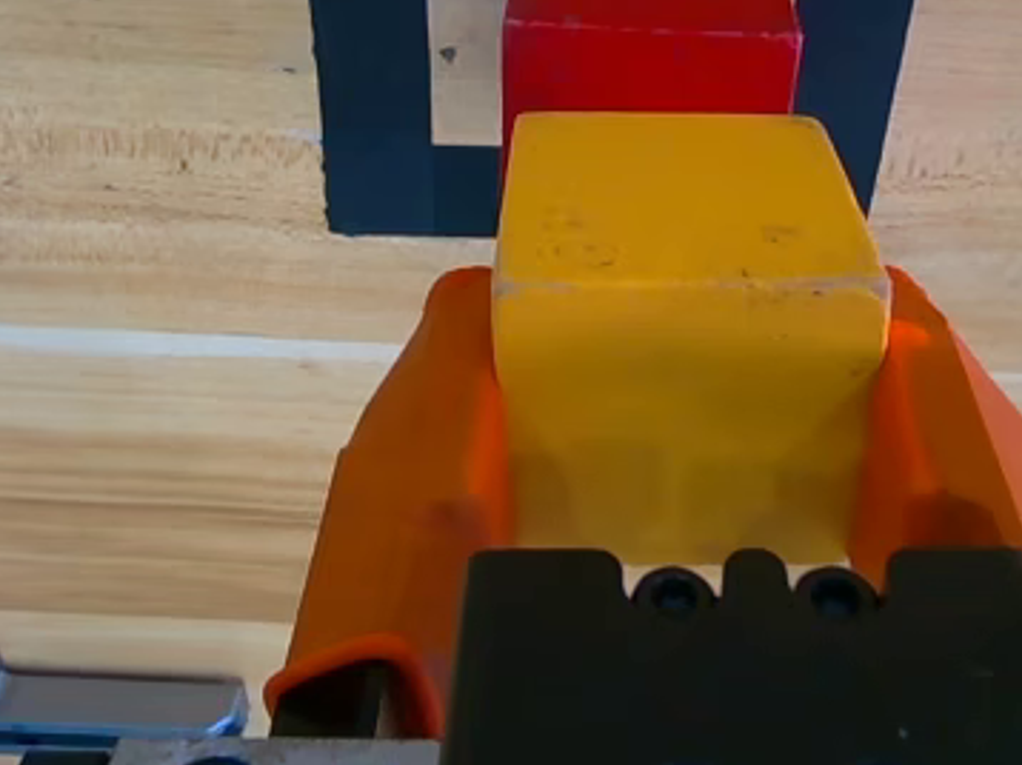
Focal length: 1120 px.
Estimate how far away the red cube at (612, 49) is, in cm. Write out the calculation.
Actual size ≈ 3.9 cm
Edge pixels: (503, 49), (800, 49)
Size in the image = 800 − 503 = 297 px
Distance from the camera = focal length × actual size ÷ size in the image = 1120 × 3.9 ÷ 297 = 14.7 cm
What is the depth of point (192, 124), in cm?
20.1
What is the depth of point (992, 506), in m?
0.100
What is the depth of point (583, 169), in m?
0.131
